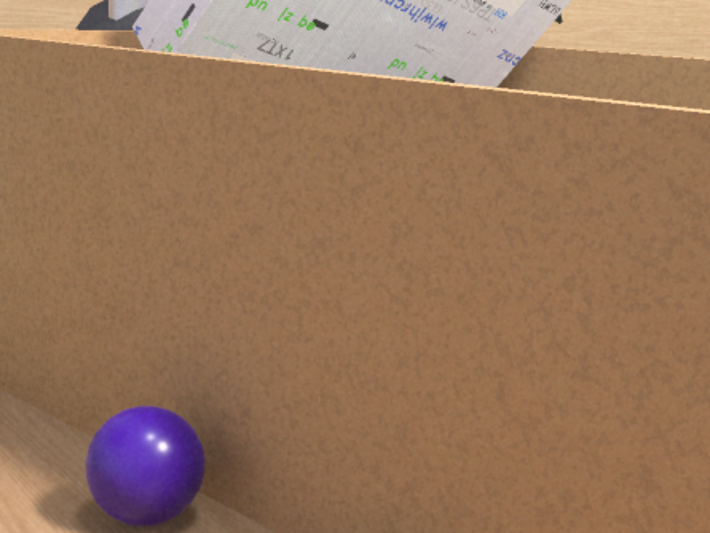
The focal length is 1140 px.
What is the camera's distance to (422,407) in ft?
1.539

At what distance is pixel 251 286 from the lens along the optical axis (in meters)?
0.535

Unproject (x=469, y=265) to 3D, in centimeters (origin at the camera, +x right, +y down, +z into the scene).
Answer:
(4.4, 0.0, 44.2)

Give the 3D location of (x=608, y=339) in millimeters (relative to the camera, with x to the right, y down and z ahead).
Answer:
(89, 26, 403)

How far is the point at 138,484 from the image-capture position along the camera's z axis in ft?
1.698

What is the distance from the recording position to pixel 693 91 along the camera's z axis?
78.7 centimetres

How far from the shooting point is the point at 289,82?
498mm

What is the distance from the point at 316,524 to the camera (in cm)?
52.5

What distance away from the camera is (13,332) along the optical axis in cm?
69.8

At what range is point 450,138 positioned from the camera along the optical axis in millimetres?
440

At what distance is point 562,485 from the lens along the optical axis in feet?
1.395

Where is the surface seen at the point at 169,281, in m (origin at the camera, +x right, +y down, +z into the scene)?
(-0.094, 0.008, 0.579)
